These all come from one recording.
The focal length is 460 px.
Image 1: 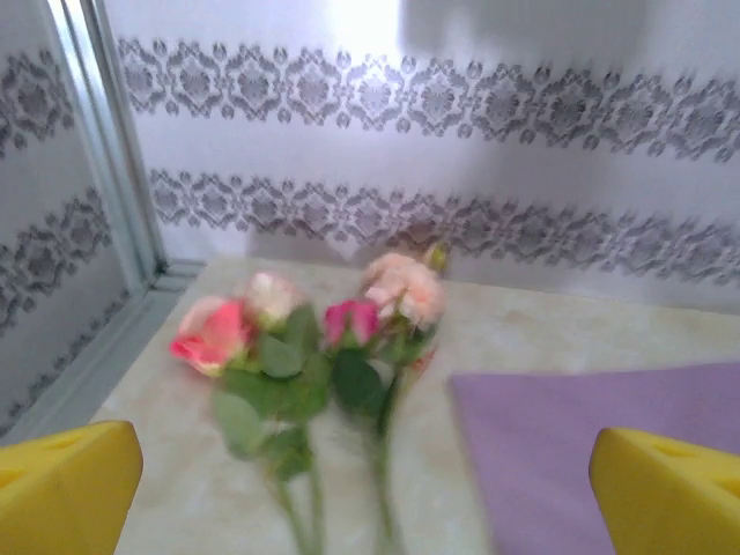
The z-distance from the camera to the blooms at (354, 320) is 42 centimeters.
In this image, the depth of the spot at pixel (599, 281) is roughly 51 centimeters.
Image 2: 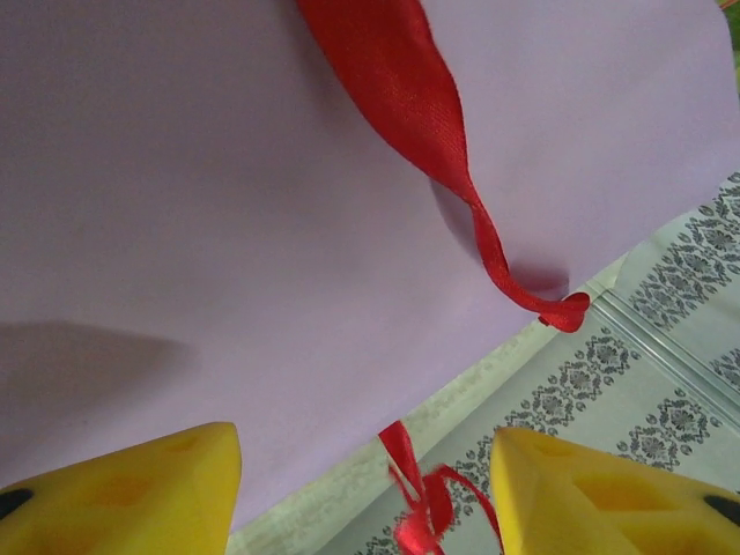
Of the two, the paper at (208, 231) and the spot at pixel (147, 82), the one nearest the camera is the spot at pixel (147, 82).
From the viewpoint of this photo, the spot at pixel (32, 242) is 8 centimeters away.
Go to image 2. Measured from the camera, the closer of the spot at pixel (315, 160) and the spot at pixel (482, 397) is the spot at pixel (315, 160).
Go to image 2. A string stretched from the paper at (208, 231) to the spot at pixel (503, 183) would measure 8 centimeters.
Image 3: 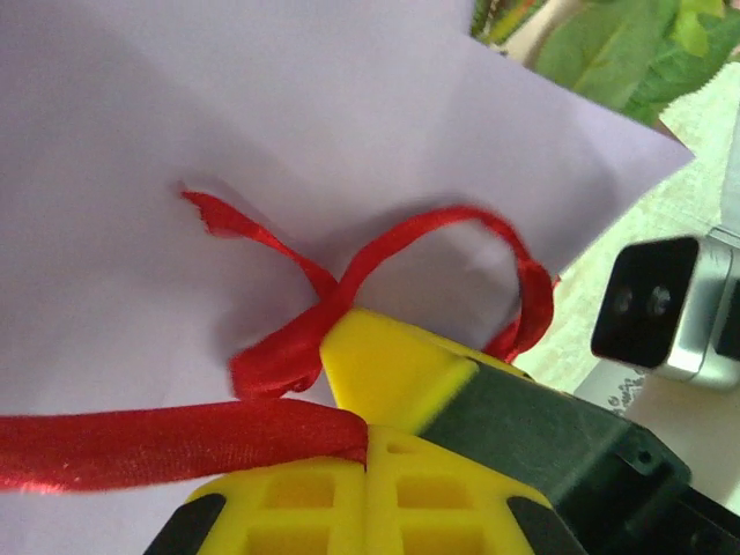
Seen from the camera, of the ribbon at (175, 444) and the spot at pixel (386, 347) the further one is the spot at pixel (386, 347).
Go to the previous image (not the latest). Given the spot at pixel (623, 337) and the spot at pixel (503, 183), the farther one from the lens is the spot at pixel (623, 337).
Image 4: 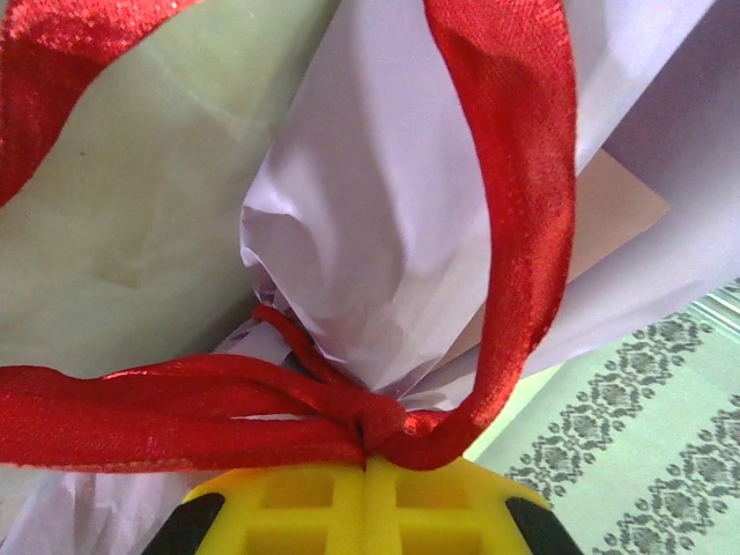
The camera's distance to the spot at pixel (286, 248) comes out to 9 centimeters.
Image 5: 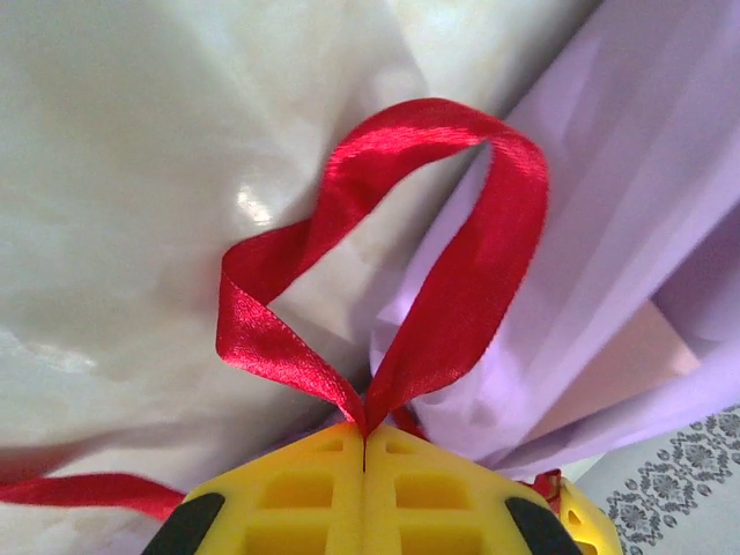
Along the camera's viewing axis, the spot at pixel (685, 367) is 11 centimeters out.
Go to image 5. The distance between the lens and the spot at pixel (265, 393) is 14 centimeters.
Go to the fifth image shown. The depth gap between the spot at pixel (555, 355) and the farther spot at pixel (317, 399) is 5 centimeters.
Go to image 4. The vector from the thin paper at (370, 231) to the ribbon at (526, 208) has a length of 3 centimeters.
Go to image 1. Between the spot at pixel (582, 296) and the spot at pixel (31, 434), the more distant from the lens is the spot at pixel (582, 296).
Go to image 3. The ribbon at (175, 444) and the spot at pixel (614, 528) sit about 10 centimeters from each other.
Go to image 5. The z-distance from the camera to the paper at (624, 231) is 10 centimeters.
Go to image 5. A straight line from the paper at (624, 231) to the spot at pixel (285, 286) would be 8 centimeters long.
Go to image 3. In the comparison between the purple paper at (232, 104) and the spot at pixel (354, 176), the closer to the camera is the purple paper at (232, 104).
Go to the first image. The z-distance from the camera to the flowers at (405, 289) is 42 centimeters.
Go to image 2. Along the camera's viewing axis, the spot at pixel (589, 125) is 13 centimeters out.
